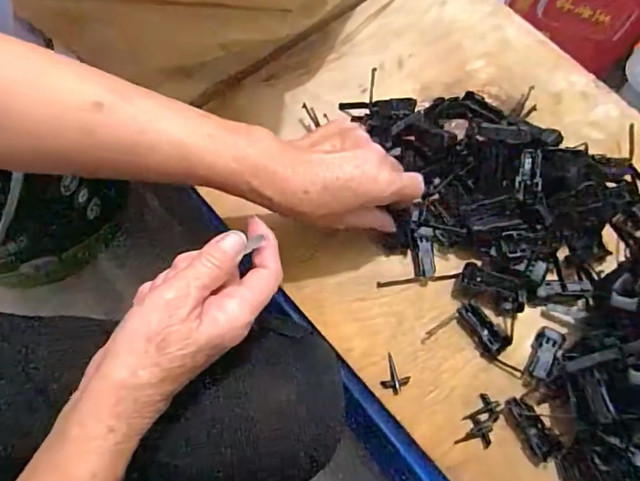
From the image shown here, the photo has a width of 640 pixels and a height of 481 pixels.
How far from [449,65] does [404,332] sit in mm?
284

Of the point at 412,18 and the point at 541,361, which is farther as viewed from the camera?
the point at 412,18

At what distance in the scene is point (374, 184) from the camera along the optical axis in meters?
0.353

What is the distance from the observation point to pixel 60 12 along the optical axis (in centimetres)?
42.3

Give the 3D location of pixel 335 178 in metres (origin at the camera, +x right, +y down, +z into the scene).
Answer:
(0.011, -0.045, 0.350)

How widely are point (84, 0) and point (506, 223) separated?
401mm

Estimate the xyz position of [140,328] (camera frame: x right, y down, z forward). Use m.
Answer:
(-0.093, 0.046, 0.252)

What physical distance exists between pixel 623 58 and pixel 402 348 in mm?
654

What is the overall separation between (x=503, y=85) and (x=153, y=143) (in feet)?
1.208

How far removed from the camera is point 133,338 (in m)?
0.250

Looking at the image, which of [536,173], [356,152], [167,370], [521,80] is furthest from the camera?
[521,80]

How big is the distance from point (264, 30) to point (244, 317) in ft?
0.938

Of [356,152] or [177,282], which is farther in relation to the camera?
[356,152]

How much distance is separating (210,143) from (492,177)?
0.247 meters

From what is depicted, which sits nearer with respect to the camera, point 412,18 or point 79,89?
point 79,89

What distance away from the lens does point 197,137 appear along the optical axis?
31.6 cm

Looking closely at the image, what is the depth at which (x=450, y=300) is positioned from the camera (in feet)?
1.376

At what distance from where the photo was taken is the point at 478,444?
0.381m

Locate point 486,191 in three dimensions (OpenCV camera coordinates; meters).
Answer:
(0.145, -0.043, 0.424)

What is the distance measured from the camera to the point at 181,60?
1.561 ft

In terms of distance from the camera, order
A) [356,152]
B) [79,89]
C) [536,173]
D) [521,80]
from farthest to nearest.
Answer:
1. [521,80]
2. [536,173]
3. [356,152]
4. [79,89]

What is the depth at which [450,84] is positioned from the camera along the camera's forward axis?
0.501 m

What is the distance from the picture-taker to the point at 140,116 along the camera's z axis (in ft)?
0.996
